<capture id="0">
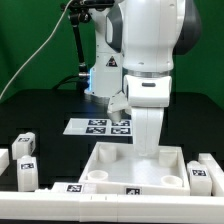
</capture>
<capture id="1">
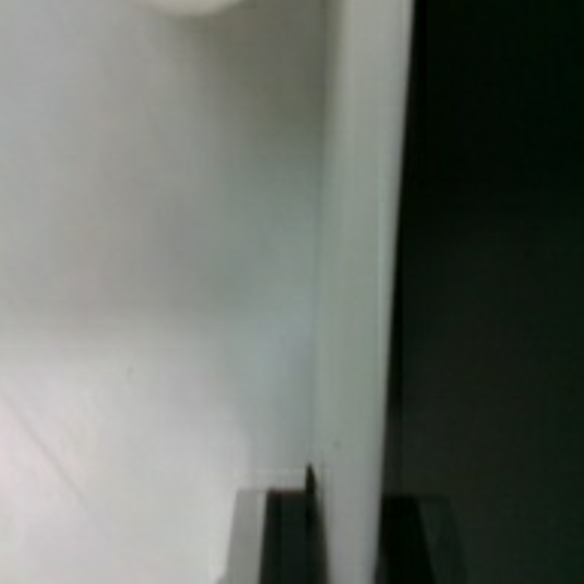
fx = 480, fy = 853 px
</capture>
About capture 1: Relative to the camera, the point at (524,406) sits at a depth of 116 millimetres.
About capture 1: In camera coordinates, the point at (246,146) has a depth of 86 millimetres.
